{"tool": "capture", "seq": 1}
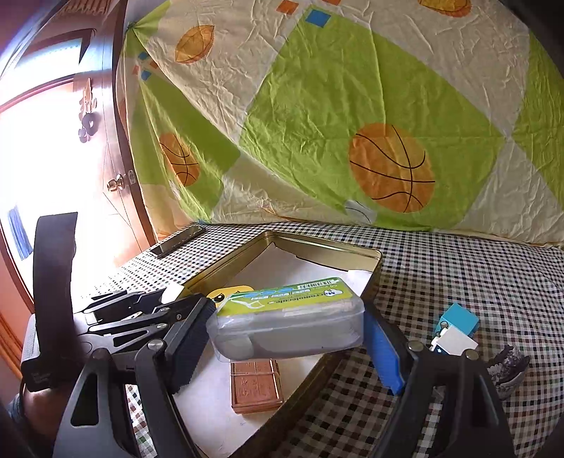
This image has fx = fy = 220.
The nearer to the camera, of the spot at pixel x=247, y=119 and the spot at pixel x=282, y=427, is the spot at pixel x=282, y=427.
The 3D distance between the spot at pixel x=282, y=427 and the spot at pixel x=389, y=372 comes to 0.11 m.
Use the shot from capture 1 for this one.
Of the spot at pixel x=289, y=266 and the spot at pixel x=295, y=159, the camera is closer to the spot at pixel x=289, y=266.
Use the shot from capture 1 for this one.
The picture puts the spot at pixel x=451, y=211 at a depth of 0.30 m.
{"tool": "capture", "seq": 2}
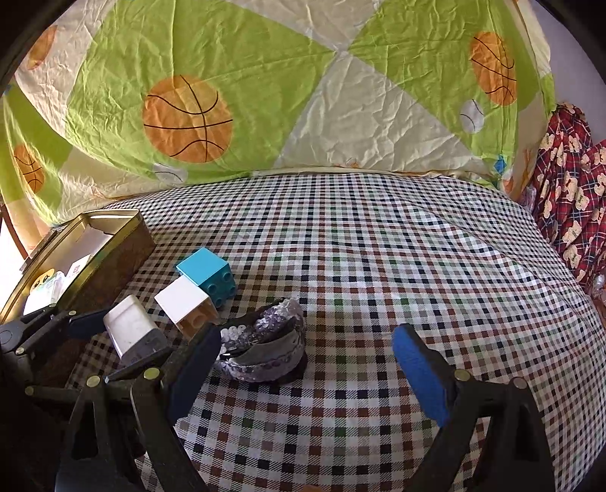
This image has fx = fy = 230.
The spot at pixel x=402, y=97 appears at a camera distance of 0.27 m.
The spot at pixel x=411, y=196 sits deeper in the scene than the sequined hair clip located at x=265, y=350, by 0.20 m.
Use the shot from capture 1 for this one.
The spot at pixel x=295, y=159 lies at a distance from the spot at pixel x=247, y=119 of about 0.13 m.
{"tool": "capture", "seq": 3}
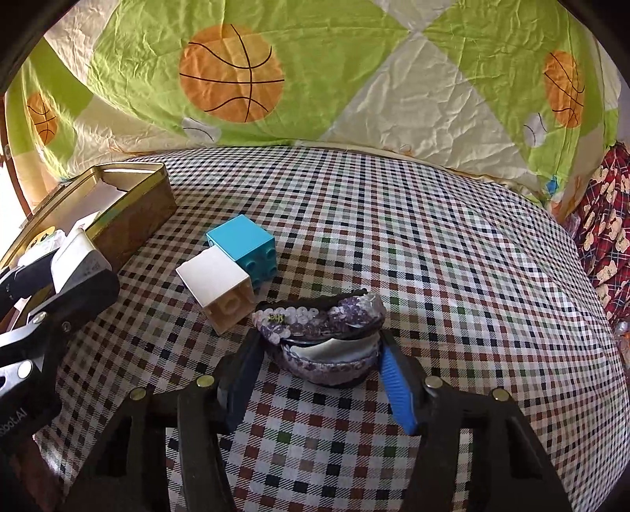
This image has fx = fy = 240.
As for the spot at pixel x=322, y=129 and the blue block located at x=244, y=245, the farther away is the spot at pixel x=322, y=129.
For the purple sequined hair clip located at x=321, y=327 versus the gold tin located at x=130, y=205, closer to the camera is the purple sequined hair clip.
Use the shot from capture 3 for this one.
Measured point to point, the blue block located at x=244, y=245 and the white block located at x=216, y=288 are 0.04 m apart.
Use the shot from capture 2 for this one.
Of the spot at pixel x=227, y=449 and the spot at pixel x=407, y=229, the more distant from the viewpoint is the spot at pixel x=407, y=229.
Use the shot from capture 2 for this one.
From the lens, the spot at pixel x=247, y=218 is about 0.28 m away.
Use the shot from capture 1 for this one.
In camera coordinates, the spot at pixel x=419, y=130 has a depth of 0.27 m.
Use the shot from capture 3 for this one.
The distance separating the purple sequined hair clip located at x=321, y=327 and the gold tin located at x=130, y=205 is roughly 0.18 m.
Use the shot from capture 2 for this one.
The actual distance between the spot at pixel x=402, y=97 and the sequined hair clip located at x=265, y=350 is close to 0.38 m.
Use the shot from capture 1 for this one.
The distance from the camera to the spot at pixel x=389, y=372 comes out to 0.07 m.
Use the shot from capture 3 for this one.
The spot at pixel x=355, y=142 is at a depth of 0.31 m.
